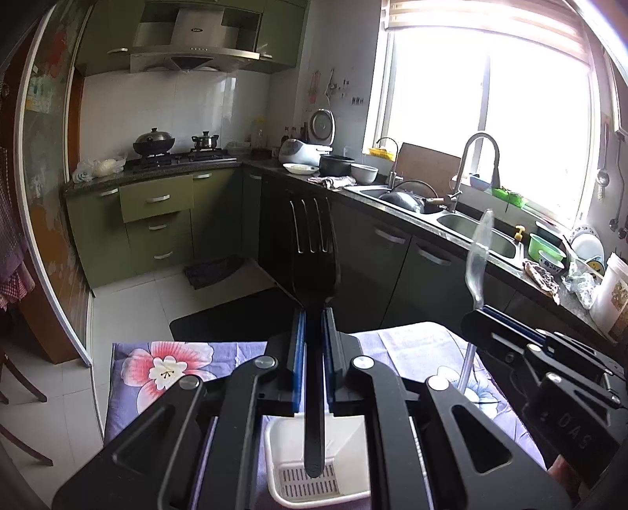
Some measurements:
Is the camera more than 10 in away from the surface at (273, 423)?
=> no
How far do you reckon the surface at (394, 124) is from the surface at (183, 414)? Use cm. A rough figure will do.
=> 174 cm
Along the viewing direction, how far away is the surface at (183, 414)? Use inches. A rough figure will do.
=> 2 in
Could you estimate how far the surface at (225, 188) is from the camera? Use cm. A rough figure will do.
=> 157 cm
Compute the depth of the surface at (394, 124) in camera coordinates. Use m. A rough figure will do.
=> 1.39 m
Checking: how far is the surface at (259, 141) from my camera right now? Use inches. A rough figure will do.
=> 81 in
